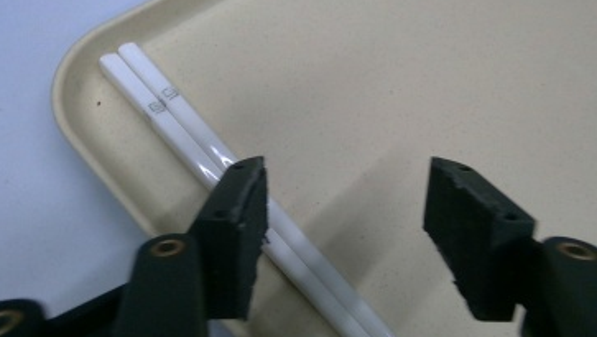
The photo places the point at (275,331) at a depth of 0.11m.
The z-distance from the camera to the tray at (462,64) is 0.17m.
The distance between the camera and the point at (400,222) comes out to 0.13m.
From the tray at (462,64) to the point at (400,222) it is 0.09m.
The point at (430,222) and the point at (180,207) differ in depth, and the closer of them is the point at (430,222).
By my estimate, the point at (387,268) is 0.12m from the camera.
